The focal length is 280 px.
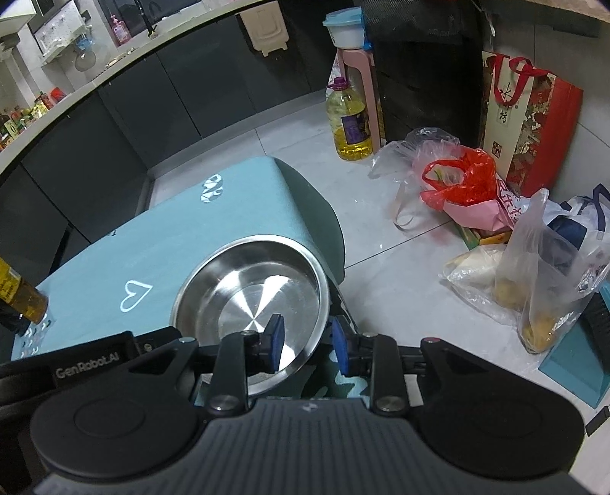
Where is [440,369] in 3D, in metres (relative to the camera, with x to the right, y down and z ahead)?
(0.036, 0.032, 0.067)

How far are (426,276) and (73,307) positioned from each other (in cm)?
80.6

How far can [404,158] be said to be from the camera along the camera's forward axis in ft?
2.50

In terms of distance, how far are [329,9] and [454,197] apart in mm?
1250

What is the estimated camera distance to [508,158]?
0.60m

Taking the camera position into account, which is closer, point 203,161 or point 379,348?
point 379,348

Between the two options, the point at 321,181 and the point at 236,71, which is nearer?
the point at 321,181

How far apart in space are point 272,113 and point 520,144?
134.3 cm

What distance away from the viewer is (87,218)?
2.750 feet

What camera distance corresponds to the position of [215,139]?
1529 mm

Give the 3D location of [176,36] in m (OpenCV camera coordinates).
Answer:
(-0.654, -1.086, 1.002)

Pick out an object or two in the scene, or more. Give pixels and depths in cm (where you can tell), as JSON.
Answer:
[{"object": "steel plate", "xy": [252, 289], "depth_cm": 20.6}, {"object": "amber bottle", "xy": [23, 301]}]

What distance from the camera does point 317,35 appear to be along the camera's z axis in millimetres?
1192

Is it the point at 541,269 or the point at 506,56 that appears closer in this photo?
the point at 541,269

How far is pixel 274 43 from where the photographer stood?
1.09m

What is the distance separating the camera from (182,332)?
0.596 ft

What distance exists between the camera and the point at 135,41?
4.088 ft

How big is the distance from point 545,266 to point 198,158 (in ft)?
5.60
